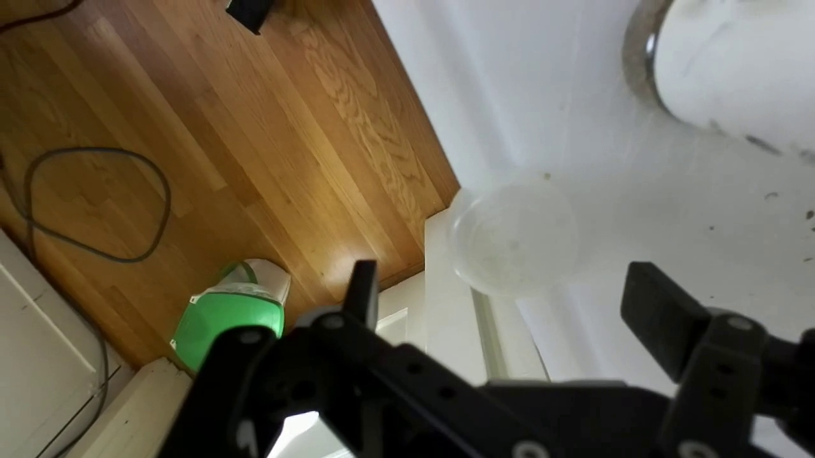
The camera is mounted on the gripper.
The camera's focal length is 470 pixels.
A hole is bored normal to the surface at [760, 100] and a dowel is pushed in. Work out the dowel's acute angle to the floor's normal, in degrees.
90°.
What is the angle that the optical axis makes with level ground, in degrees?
67°.
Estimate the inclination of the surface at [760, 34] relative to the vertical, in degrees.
1°.
